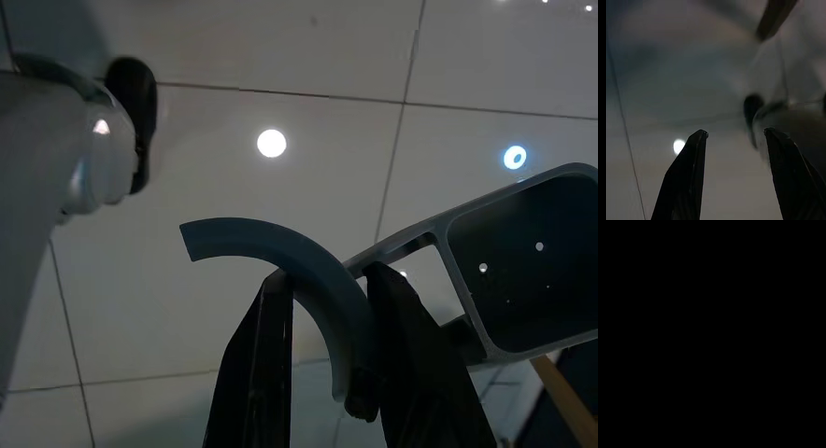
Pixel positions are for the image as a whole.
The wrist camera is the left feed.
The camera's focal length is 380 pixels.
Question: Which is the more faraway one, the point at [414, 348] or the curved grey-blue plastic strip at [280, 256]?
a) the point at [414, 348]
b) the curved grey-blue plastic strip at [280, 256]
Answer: b

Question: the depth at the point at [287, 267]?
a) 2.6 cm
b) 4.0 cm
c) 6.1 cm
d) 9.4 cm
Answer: d

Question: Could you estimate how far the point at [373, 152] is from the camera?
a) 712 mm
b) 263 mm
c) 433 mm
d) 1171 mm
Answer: a

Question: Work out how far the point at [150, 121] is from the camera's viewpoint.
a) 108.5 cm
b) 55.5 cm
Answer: b

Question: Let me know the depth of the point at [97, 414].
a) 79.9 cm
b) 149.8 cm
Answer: a

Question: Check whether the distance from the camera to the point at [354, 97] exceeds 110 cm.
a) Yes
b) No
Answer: b

